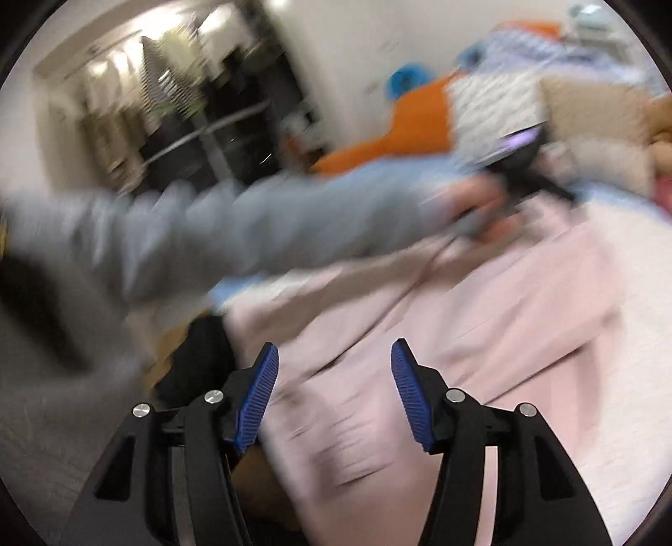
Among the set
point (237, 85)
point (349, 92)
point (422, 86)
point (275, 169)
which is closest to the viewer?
point (422, 86)

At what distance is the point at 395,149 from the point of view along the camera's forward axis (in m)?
1.25

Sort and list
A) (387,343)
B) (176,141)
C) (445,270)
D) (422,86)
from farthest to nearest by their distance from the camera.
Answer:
(176,141) → (422,86) → (445,270) → (387,343)

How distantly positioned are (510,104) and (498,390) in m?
0.87

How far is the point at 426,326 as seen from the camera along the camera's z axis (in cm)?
31.1

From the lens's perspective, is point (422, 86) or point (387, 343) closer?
point (387, 343)

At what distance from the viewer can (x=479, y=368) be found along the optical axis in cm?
23.3

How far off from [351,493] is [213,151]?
121.85 inches

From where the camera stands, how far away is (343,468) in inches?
7.43

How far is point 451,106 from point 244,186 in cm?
250.7

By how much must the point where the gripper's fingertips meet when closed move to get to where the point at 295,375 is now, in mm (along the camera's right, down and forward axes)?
(-52, 87, 188)

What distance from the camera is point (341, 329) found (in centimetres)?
35.2

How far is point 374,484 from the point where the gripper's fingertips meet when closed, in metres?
0.14

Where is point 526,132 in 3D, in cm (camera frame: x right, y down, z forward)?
(26.5, -20.4, 24.0)

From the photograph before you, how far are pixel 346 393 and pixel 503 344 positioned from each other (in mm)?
189

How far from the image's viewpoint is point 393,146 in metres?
1.26

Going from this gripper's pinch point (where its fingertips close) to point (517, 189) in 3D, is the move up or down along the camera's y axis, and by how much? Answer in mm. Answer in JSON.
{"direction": "up", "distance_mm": 143}

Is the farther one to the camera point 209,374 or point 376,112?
point 376,112

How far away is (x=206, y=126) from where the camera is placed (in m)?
2.24

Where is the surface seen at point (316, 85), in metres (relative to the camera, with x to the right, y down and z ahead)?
(-0.131, -1.311, 1.378)

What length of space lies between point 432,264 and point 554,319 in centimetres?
21.7

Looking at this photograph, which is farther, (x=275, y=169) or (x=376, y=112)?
(x=275, y=169)

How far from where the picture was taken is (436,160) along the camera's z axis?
1.04 meters

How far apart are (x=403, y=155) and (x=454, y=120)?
447mm

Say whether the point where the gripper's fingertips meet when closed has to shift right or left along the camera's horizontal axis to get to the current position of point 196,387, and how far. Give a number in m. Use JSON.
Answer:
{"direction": "left", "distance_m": 0.257}

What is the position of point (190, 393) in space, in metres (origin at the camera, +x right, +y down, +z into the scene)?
(-0.267, 0.210, 0.388)

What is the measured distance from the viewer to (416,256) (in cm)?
41.2
